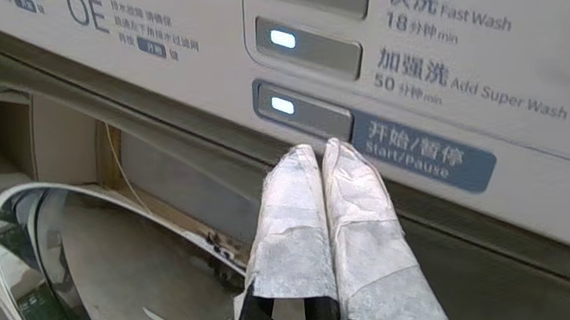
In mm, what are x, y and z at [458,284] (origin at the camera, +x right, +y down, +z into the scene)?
(53, 38, 159)

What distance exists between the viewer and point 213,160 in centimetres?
18.2

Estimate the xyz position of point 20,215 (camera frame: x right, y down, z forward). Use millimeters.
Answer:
(-204, 43, 395)

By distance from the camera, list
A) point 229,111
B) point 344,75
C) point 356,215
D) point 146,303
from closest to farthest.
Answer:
1. point 356,215
2. point 344,75
3. point 229,111
4. point 146,303

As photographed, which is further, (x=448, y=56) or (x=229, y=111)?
(x=229, y=111)

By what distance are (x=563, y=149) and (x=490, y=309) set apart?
2.60 inches

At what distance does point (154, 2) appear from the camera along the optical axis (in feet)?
0.482

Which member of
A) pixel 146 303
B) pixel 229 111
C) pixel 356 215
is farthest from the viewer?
pixel 146 303

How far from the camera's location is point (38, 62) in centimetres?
20.2

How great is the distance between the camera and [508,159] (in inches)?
4.78

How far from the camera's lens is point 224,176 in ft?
0.604

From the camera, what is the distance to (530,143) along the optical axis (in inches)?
4.58

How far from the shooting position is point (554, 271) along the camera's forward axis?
0.137 metres

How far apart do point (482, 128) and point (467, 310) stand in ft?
0.234

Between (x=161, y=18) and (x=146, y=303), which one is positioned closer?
(x=161, y=18)

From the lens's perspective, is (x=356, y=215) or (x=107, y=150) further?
(x=107, y=150)

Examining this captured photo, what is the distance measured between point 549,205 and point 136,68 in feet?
0.417

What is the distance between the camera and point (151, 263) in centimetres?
34.2

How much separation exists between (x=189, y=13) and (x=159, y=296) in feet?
0.852

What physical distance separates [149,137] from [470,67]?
12.2 cm

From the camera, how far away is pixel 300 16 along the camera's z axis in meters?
0.125

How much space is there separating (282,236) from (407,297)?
0.086 feet

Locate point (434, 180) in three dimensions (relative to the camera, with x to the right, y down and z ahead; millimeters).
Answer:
(39, 5, 136)
